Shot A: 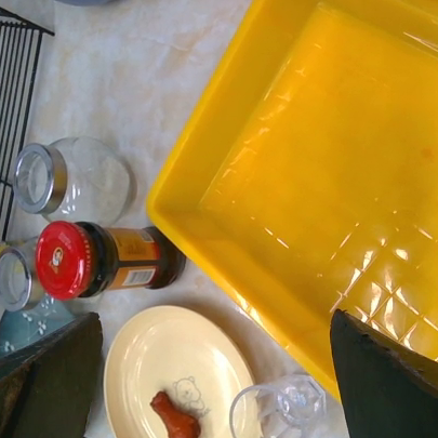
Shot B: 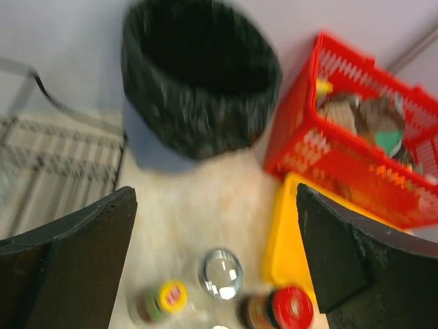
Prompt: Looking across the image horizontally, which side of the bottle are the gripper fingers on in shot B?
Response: left

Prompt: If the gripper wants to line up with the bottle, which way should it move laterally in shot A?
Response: left

